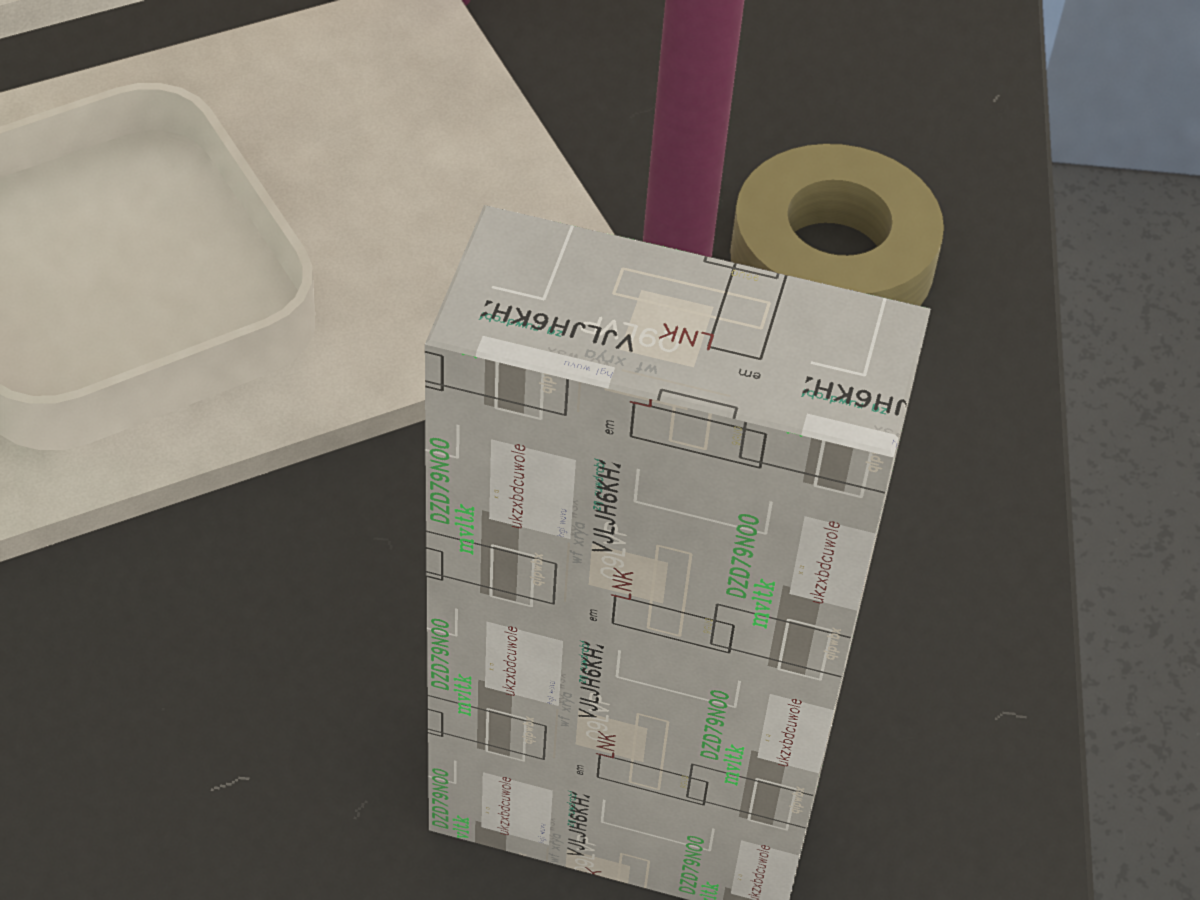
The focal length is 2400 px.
What is the direct line distance between the box seen at [647, 549] and the point at [800, 523] in metres?

It's about 0.04 m.

Which sits in front relative to the camera, the box seen at [647, 549] or the point at [200, 709]?

It looks like the box seen at [647, 549] is nearer.

From the camera, how far is the point at [80, 447] in metres?

Close to 0.67 m.

Between the point at [316, 23] and the point at [1, 412], how far is it in metres?

About 0.19 m.

